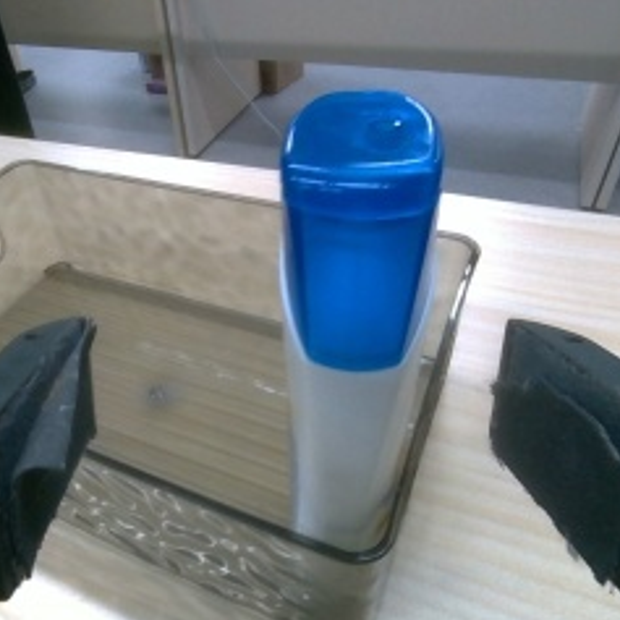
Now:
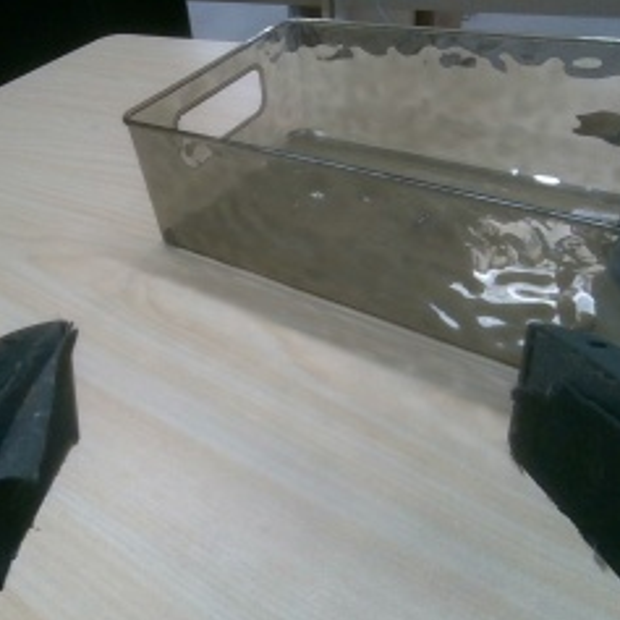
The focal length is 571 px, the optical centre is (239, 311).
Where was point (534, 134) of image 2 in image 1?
[267, 281]
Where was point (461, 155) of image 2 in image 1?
[211, 296]
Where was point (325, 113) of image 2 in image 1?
[81, 249]
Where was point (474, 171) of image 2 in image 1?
[224, 314]
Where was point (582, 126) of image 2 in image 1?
hidden
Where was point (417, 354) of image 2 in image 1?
[124, 579]
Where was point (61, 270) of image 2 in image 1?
out of view
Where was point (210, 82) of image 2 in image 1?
out of view
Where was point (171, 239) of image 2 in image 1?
out of view
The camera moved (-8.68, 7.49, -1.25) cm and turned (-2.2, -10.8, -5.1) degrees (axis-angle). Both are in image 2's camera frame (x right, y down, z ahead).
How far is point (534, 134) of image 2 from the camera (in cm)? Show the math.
Same point in image 1: (267, 281)
Lens distortion: small
With the camera's turn undone = (267, 281) rotated by (2.2, 10.8, 5.1) degrees = (381, 265)
Disparity in x = 381 − 534 = -153 px
Pixels from centre = 381 − 239 = 142 px
Depth = (focal length × move right − pixels from centre × move ahead) / disparity = (571 × (-8.68) − 142 × (-1.25)) / (-153) = (-4956.28 − (-177.5)) / (-153) = -4778.78 / (-153) = 31.2 cm
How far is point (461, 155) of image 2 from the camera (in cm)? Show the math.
Same point in image 1: (211, 296)
Lens distortion: small
With the camera's turn undone = (211, 296) rotated by (2.2, 10.8, 5.1) degrees = (322, 276)
Disparity in x = 322 − 461 = -139 px
Pixels from centre = 322 − 239 = 83 px
Depth = (focal length × move right − pixels from centre × move ahead) / disparity = (571 × (-8.68) − 83 × (-1.25)) / (-139) = (-4956.28 − (-103.75)) / (-139) = -4852.53 / (-139) = 34.9 cm
